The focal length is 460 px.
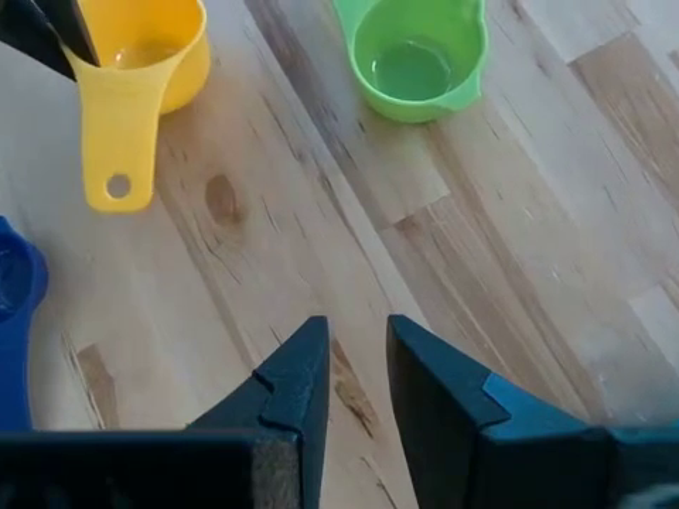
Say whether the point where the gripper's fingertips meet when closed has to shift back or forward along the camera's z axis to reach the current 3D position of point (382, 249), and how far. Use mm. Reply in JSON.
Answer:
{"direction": "forward", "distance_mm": 133}

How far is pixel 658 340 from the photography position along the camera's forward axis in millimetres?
223

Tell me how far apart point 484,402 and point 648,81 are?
25.3cm

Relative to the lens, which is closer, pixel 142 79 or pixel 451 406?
pixel 451 406

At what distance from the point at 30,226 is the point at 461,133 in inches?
10.00

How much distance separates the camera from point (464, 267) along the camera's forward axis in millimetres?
237

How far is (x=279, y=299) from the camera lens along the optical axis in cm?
24.2

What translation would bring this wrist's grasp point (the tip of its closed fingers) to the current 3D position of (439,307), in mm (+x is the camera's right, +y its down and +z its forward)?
(44, 8, 125)

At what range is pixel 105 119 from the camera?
0.677ft

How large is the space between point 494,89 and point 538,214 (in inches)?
2.84

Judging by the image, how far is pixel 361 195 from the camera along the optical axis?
248 mm

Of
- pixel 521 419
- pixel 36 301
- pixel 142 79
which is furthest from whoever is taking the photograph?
pixel 36 301

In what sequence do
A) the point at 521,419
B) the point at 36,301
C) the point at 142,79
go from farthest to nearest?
the point at 36,301 > the point at 142,79 > the point at 521,419

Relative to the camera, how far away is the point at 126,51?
265 millimetres

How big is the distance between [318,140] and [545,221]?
0.126 meters

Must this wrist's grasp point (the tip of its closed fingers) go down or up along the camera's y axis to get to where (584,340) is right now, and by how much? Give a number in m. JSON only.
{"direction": "down", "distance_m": 0.022}

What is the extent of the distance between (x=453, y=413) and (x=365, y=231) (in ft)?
0.594

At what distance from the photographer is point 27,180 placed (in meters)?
0.269

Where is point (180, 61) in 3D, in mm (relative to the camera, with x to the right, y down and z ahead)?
(-76, -92, 216)

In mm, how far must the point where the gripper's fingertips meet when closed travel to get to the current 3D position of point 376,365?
129

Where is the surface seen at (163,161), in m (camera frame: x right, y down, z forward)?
(-0.103, -0.054, 0.262)

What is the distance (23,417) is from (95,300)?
0.227ft

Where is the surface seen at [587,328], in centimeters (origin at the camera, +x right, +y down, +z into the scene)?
(12.0, 3.6, 22.6)

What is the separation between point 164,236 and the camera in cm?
25.4

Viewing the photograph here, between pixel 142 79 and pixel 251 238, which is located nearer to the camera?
pixel 142 79

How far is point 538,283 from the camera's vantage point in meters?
0.232

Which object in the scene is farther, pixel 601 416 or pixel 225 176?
pixel 225 176
